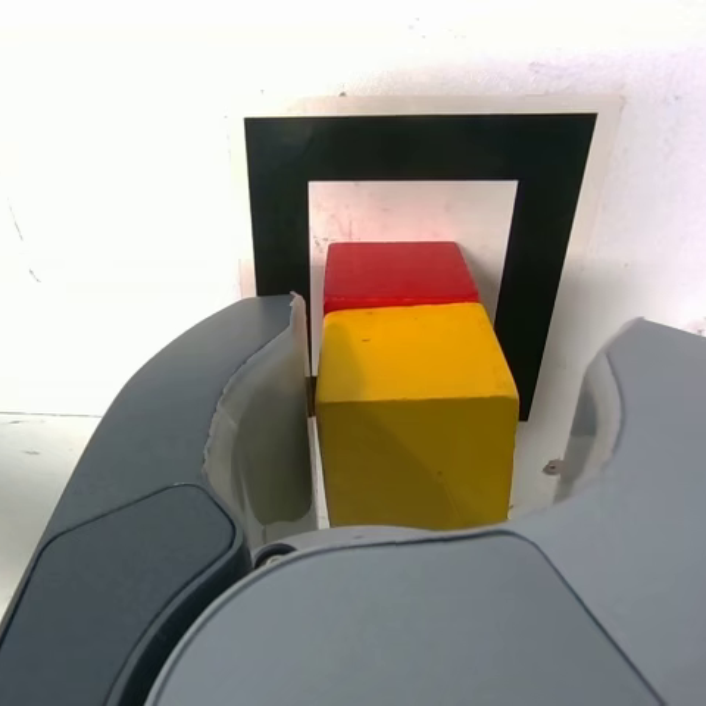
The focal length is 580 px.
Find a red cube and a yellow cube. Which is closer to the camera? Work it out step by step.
Red cube: pixel (368, 275), depth ≈ 15.9 cm
Yellow cube: pixel (416, 393), depth ≈ 11.7 cm
Compare the depths: 11.7 < 15.9
Closer: yellow cube
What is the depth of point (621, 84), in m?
0.151
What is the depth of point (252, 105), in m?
0.162
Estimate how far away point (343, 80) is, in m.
0.157
